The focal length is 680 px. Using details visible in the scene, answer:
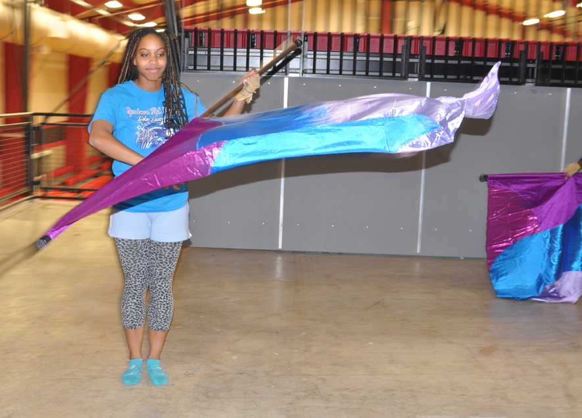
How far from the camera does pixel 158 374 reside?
295 cm

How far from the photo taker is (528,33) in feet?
19.7

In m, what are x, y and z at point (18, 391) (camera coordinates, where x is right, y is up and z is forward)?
(-1.13, -0.76, 2.83)

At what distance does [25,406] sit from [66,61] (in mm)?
10110

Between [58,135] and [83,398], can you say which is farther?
[58,135]

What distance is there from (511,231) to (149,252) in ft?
8.55

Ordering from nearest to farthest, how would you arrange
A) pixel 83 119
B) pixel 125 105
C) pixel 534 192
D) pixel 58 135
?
pixel 125 105
pixel 534 192
pixel 58 135
pixel 83 119

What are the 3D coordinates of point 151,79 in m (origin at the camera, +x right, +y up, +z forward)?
(-0.56, 0.52, 2.74)

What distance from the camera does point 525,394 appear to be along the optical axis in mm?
2955

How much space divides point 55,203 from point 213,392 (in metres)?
5.52

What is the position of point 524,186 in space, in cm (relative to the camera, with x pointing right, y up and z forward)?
(155, 15, 452)

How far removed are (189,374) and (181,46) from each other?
329 cm

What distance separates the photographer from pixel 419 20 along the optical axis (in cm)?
607

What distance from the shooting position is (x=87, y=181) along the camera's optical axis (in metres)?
9.55

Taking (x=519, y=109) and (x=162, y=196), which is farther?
(x=519, y=109)

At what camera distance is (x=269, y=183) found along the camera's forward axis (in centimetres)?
561

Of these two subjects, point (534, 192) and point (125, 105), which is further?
point (534, 192)

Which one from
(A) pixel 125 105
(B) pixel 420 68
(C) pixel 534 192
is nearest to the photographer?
(A) pixel 125 105

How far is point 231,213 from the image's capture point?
5.64 m

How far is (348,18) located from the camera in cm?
616

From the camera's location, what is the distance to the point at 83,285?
4.46 meters

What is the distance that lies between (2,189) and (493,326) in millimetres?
5627

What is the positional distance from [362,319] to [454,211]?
2037 millimetres
